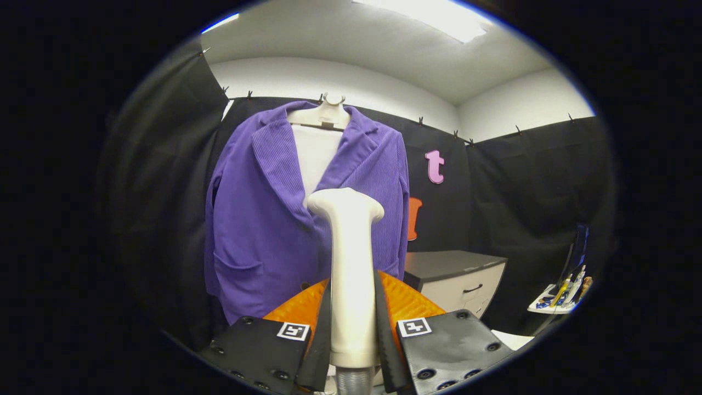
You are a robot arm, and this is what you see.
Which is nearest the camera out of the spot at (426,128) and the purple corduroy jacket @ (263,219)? The purple corduroy jacket @ (263,219).
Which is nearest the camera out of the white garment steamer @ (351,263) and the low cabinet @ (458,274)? The white garment steamer.
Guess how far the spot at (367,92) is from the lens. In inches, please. 59.8 inches.
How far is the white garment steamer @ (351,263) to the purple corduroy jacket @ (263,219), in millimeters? 233 millimeters.
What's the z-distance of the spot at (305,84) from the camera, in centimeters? 128.8 centimeters.
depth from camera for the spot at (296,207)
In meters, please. 0.283 meters.
